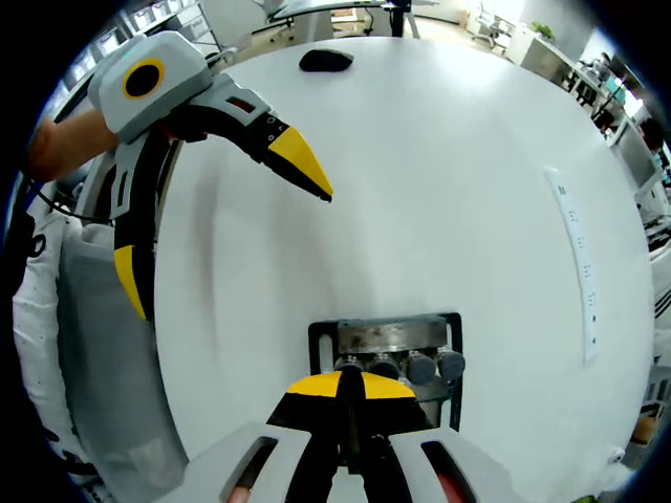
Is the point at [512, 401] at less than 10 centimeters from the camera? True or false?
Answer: false
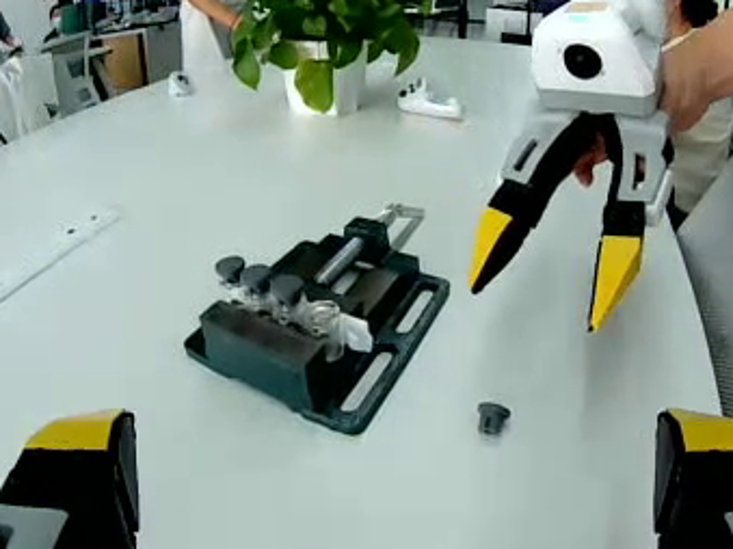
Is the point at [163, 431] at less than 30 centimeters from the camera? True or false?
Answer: true
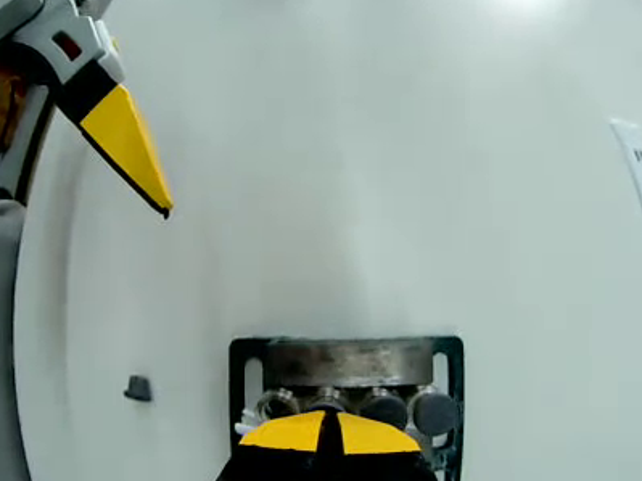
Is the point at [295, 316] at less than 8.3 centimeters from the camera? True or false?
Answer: false
